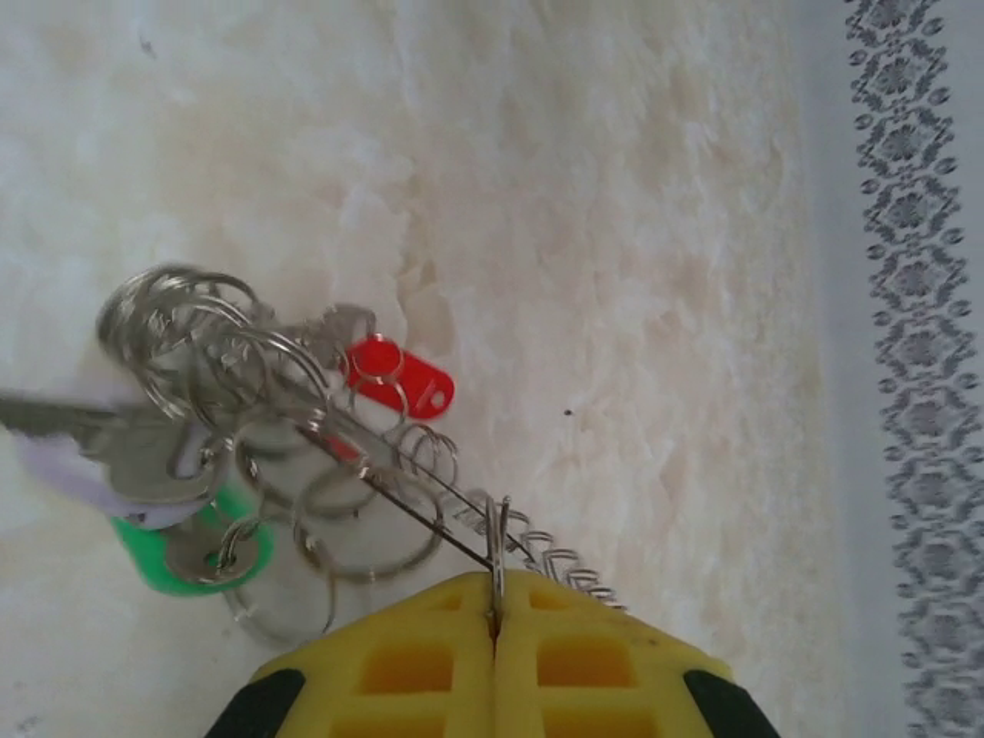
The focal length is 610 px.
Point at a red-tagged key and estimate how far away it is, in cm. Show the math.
Location: (380, 365)
Endpoints: (385, 404), (411, 352)
Size in the image = √((411 - 385)² + (404 - 352)²) = 58 px
Actual size ≈ 2.3 cm
Depth = focal length · actual size / size in the image = 610 · 2.3 / 58 = 24.2 cm
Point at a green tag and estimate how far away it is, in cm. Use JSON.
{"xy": [145, 545], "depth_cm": 17.4}
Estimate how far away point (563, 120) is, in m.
0.319
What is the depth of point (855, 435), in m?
0.544
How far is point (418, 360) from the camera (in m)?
0.240
